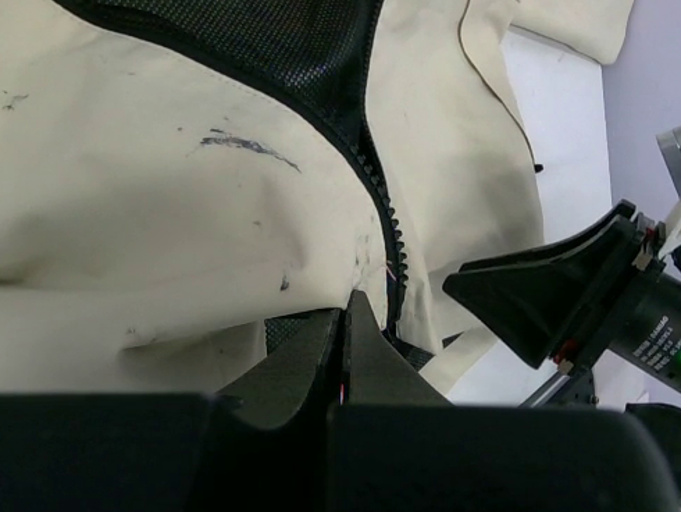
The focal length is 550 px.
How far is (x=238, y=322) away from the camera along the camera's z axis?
141 millimetres

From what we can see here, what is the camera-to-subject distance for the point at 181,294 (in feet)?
0.473

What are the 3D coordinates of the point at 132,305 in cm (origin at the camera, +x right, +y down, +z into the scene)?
(-5.5, 1.3, 14.6)

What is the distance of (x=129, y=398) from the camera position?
35mm

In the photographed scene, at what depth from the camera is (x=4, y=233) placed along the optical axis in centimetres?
15.3

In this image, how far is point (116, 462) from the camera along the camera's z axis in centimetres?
3.2

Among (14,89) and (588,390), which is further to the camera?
(588,390)

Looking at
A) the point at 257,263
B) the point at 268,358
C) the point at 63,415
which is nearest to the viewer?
the point at 63,415

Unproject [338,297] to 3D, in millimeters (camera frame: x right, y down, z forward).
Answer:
(0, 10, 133)

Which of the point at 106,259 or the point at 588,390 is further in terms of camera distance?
the point at 588,390

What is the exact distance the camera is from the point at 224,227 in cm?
14.5

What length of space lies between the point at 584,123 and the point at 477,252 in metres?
0.300

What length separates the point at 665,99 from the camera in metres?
0.646

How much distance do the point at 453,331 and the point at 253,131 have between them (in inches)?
12.41

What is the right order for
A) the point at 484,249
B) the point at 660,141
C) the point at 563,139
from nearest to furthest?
the point at 660,141
the point at 484,249
the point at 563,139

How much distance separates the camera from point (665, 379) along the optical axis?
30.2 centimetres

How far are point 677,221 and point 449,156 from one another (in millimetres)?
166

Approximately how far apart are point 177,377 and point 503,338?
242mm

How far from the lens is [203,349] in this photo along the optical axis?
0.497ft

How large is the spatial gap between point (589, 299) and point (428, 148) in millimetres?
153

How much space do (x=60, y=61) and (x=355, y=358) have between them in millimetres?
135

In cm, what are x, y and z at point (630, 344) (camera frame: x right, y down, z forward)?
(16.4, 5.0, 30.0)

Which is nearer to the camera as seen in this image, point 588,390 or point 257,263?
point 257,263
